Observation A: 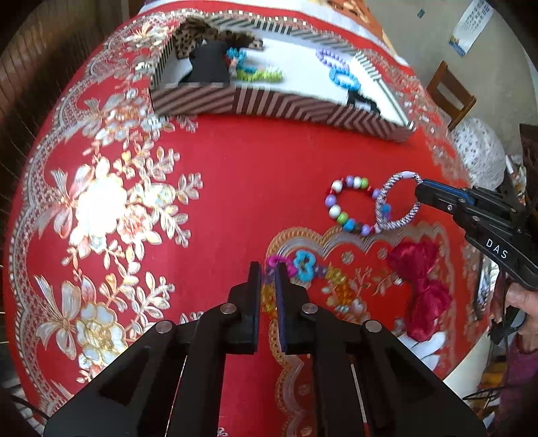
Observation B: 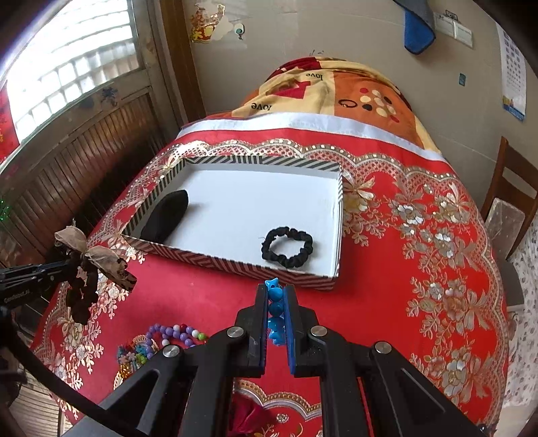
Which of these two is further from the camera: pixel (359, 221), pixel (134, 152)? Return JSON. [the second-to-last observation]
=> {"estimate": "pixel (359, 221)"}
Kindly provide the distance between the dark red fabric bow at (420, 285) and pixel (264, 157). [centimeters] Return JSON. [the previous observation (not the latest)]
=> {"estimate_cm": 20.1}
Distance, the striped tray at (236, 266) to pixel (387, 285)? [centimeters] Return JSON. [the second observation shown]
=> {"estimate_cm": 18.8}
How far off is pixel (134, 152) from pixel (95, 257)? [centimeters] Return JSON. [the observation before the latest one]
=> {"estimate_cm": 9.3}
